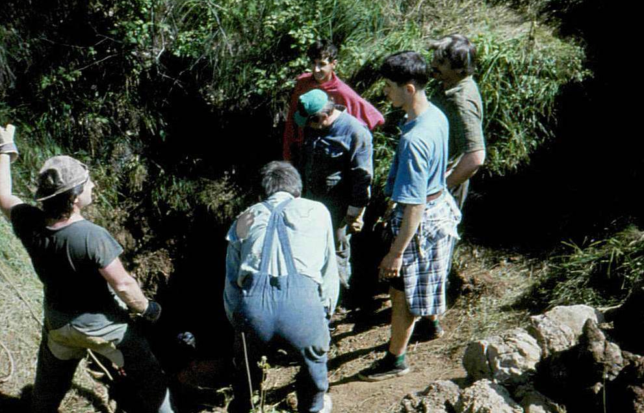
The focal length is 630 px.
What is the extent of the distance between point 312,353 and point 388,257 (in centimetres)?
67

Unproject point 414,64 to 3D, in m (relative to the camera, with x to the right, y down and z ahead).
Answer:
(0.47, -0.73, 3.22)

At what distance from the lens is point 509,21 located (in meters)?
6.53

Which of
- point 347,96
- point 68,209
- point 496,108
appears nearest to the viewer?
point 68,209

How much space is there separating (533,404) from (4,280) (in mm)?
3772

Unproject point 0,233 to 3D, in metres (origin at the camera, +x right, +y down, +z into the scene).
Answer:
(-2.59, 0.22, 4.97)

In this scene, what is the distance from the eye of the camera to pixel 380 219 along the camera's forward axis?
490cm

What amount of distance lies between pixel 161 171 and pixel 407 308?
11.4 feet

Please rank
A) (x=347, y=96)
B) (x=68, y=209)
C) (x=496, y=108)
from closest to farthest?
(x=68, y=209) → (x=347, y=96) → (x=496, y=108)

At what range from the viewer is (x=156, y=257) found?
20.5 feet

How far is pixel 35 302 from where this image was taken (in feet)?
15.3

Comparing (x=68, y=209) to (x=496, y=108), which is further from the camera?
(x=496, y=108)

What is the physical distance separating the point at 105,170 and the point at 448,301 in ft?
11.4

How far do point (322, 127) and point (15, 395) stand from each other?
2.54 metres

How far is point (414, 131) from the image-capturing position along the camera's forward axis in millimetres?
3207

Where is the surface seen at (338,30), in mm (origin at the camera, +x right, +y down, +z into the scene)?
(159, -1738, 6229)

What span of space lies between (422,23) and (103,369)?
4.78 metres

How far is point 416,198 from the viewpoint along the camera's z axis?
3209 millimetres

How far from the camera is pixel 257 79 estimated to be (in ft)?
19.6

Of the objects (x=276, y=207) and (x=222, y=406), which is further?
(x=222, y=406)

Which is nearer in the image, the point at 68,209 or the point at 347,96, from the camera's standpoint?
the point at 68,209

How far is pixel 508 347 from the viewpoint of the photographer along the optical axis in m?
3.37

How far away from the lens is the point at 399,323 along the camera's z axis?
373 cm
